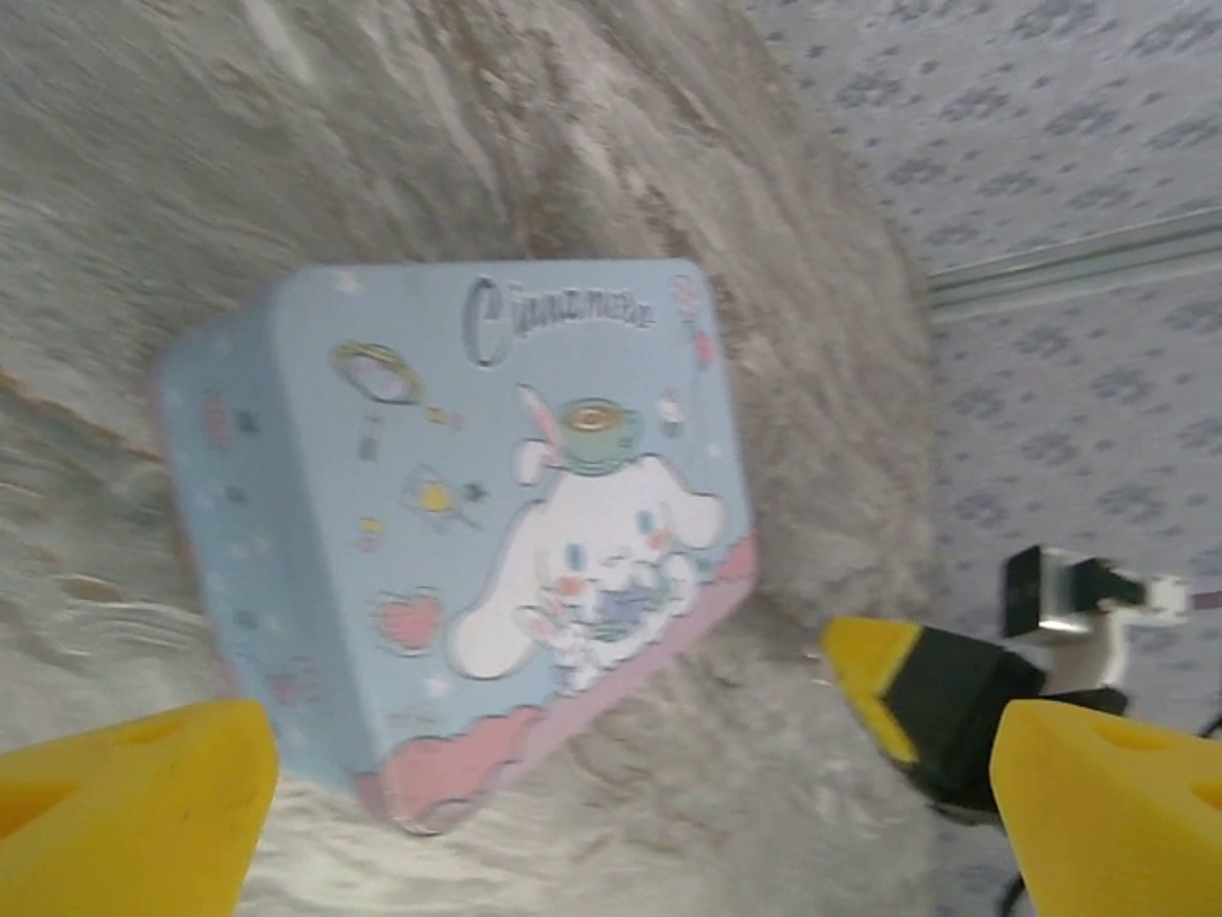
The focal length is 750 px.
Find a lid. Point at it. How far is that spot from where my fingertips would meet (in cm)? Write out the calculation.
Where the fingertips would meet: at (630, 741), depth ≈ 9.3 cm
Lid: at (478, 535), depth ≈ 18.4 cm
Forward = object depth − fingertip depth = 18.4 − 9.3 = 9.1 cm
Right of the fingertips ≈ -3.6 cm
Down from the fingertips ≈ -1.6 cm
Distance = √(forward² + right² + down²) = √(9.1² + (-3.6)² + (-1.6)²) = 9.9 cm
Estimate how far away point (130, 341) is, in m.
0.20
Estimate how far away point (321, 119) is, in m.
0.24
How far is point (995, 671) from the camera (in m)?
0.31
